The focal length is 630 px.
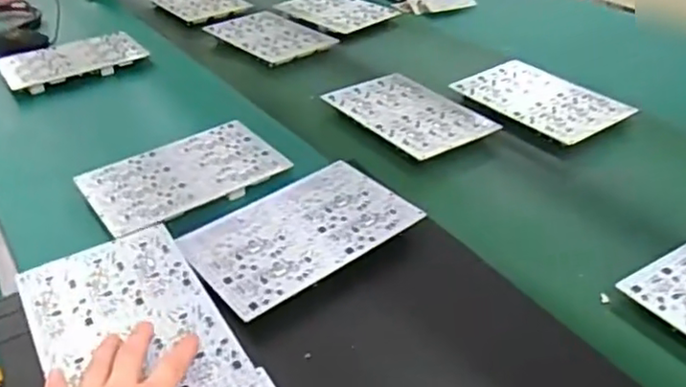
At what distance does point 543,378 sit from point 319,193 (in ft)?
0.935

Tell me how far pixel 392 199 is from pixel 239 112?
338 millimetres

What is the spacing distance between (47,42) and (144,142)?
0.337 meters

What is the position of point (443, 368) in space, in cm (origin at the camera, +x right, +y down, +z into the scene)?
(7.8, 13.6, 49.6)

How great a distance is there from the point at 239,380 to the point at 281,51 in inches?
24.66

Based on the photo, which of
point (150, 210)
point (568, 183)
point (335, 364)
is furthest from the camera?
point (568, 183)

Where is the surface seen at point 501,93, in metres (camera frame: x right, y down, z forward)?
(0.215, -0.136, 0.858)

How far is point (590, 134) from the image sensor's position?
76.6cm

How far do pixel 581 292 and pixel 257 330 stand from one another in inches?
11.41

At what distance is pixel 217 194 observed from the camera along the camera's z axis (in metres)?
0.684

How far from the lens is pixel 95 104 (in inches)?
36.05

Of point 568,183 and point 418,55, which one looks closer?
point 568,183

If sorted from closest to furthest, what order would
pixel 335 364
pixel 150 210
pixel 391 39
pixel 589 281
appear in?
pixel 335 364
pixel 589 281
pixel 150 210
pixel 391 39

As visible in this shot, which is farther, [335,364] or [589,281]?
[589,281]

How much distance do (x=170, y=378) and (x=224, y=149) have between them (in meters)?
0.353

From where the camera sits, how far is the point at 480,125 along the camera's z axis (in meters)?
0.791

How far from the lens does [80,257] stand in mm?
577

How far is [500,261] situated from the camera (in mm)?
626

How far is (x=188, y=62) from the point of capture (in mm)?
980

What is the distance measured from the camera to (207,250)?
589mm

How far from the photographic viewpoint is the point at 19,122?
87.7 cm

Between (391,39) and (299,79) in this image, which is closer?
(299,79)

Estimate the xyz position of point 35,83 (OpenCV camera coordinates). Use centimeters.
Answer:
(-44.8, -16.0, 92.3)
